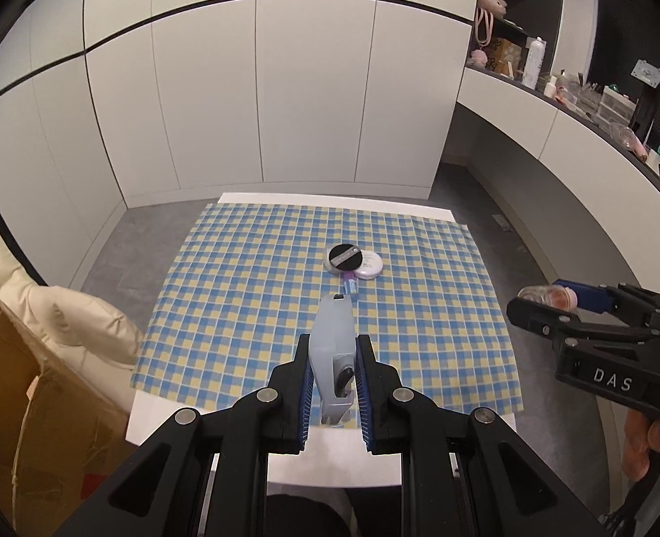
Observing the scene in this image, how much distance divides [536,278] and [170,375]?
1.51m

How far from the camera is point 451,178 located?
1.67 meters

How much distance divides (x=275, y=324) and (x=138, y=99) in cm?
128.9

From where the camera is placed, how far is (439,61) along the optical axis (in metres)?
0.85

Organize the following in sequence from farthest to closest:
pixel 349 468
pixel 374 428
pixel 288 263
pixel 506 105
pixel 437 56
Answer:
1. pixel 437 56
2. pixel 506 105
3. pixel 288 263
4. pixel 349 468
5. pixel 374 428

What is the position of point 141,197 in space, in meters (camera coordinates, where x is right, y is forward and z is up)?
(-1.092, 1.249, 0.415)

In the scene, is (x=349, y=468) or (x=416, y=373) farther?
(x=416, y=373)

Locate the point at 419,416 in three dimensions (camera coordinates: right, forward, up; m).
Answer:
(0.024, 0.062, -0.040)

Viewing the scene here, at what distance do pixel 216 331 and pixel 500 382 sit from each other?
1.399 ft

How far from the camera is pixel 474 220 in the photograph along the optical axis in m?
1.36

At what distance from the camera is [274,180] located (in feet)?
4.26

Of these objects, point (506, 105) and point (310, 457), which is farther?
point (506, 105)

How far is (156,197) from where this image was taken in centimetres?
126.5

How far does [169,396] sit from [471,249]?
1.943ft

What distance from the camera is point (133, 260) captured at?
1020 millimetres

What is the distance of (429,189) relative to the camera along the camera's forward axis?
4.556ft

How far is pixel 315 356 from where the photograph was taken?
0.09 m

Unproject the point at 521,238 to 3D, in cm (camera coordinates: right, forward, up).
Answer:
(113.8, 130.4, 18.6)

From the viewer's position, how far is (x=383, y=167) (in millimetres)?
1283

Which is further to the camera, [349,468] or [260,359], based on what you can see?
[260,359]

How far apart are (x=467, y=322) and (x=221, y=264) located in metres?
0.42

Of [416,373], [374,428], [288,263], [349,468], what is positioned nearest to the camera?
[374,428]

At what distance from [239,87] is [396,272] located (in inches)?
40.78
